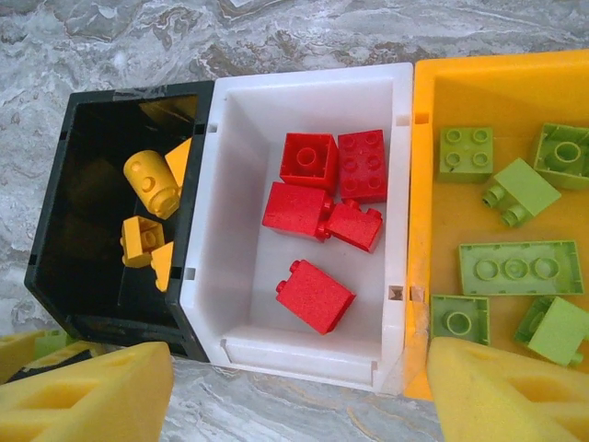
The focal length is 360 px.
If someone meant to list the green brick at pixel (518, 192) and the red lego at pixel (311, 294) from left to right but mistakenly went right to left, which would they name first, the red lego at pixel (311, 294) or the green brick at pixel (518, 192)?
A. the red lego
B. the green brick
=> B
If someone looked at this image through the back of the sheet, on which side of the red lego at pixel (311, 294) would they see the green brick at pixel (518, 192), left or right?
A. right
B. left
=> B
